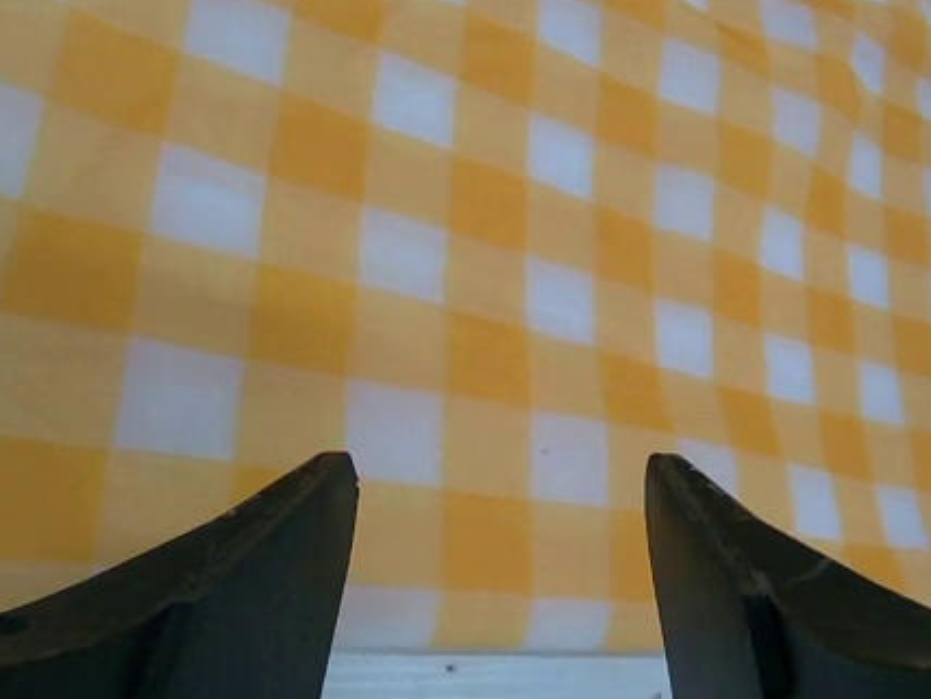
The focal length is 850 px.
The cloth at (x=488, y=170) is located 134 mm from the end effector's fingertips.
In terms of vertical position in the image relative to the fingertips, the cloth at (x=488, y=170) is further up.
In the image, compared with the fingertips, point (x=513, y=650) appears lower.
